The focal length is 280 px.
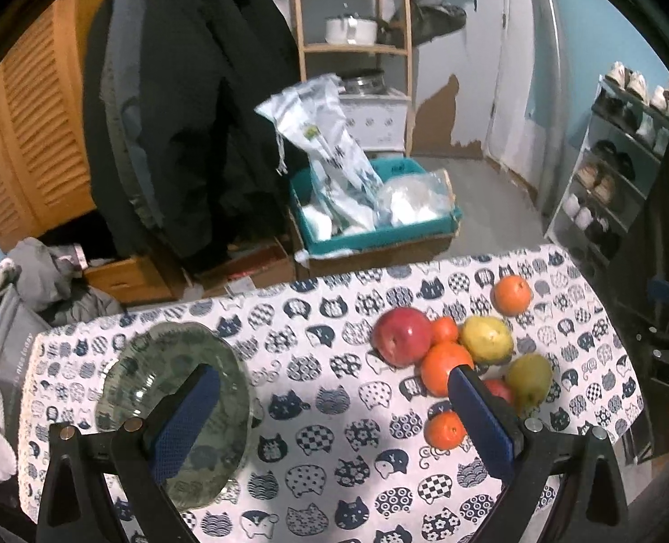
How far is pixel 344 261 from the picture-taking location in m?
0.557

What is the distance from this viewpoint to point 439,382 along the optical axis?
0.275 metres

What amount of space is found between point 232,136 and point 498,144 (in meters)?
1.762

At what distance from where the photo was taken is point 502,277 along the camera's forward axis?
1.352ft

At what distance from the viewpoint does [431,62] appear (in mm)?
1168

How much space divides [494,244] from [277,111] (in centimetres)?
103.0

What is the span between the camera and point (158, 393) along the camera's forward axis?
30.2 centimetres

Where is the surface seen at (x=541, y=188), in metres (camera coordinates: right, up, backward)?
(1.160, 0.481, -1.173)

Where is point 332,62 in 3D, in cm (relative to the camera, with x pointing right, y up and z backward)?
(-0.6, 73.3, -75.8)

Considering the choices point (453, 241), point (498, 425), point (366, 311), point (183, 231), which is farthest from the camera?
point (453, 241)

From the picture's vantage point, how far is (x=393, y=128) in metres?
0.687

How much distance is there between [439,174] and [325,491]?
56.2cm

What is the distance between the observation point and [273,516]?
0.195 metres

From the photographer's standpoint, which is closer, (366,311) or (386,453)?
(386,453)

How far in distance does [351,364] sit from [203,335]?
0.637ft

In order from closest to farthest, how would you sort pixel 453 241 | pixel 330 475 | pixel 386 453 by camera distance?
1. pixel 330 475
2. pixel 386 453
3. pixel 453 241

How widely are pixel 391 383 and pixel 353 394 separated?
5.0 centimetres

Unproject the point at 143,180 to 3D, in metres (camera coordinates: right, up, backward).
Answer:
(-0.386, 0.191, -0.439)

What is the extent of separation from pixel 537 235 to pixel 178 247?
1478mm

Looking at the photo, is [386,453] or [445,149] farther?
[445,149]

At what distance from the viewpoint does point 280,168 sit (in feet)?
1.630

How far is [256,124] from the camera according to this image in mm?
482

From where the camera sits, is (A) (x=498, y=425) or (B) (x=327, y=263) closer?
(A) (x=498, y=425)
